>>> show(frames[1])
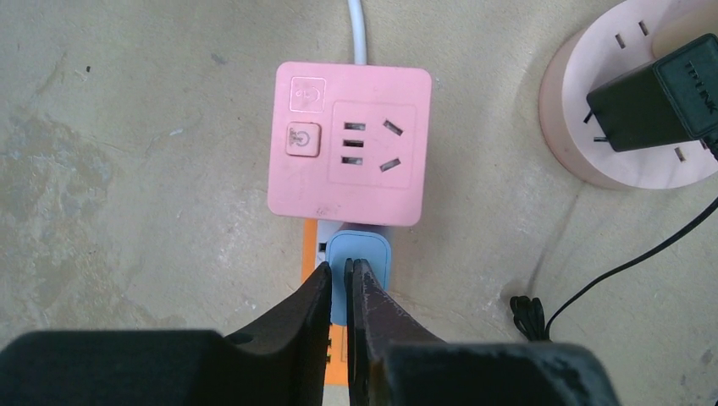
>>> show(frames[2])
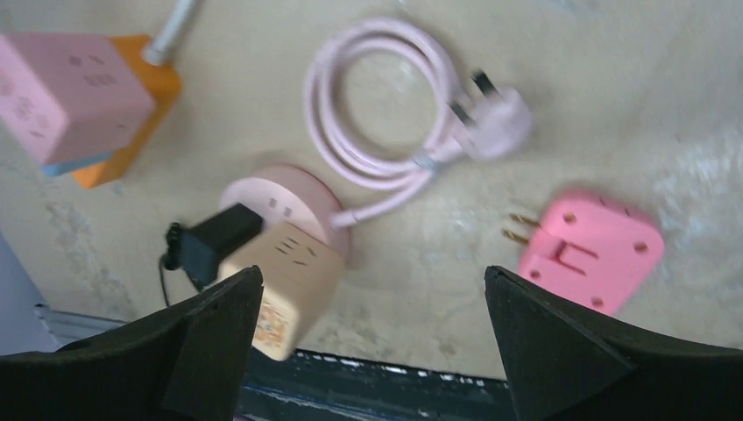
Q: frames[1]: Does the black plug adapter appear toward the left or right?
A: Right
